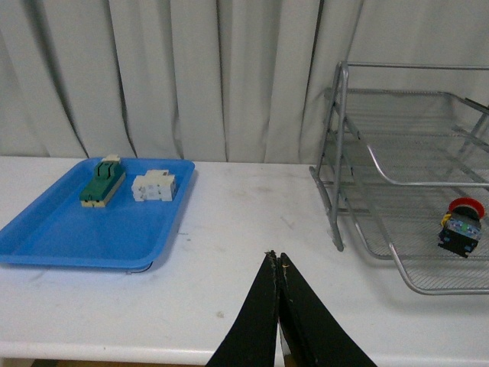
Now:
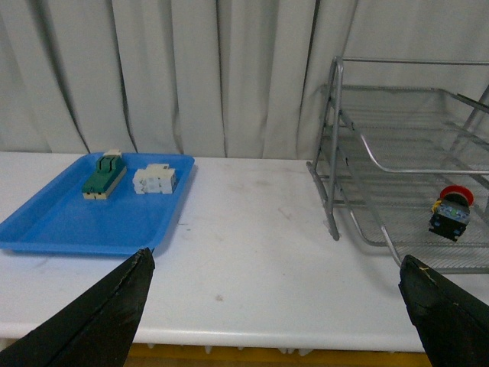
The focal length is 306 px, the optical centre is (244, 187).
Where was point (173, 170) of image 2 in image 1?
[172, 176]
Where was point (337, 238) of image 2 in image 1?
[341, 249]
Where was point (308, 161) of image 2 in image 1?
[311, 166]
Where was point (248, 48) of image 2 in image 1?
[250, 51]
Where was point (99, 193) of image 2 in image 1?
[97, 201]
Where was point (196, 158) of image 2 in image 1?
[197, 163]
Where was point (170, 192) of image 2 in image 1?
[169, 199]
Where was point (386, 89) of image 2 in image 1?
[392, 93]
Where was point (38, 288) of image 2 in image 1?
[33, 304]
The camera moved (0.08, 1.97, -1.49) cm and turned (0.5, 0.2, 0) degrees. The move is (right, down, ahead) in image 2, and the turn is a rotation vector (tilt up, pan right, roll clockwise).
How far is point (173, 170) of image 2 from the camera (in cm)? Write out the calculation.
In image 1: (172, 176)
Lens distortion: small
Without the rotation = (172, 176) rotated by (-0.5, -0.2, 0) degrees = (171, 179)
Shift in y = 179 − 170 = 9 px, too small to triangulate
Depth by eye ≈ 63.1 cm
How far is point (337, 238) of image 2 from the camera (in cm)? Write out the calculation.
In image 1: (341, 249)
Lens distortion: small
Without the rotation = (341, 249) rotated by (-0.5, -0.2, 0) degrees = (340, 252)
Shift in y = 252 − 238 = 14 px
Pixels from centre = 252 − 187 = 65 px
Depth = (focal length × move down − pixels from centre × move ahead) ÷ shift = (306 × 1.97 − 65 × (-1.49)) ÷ 14 = (602.82 − (-96.85)) ÷ 14 = 699.67 ÷ 14 = 50.0 cm
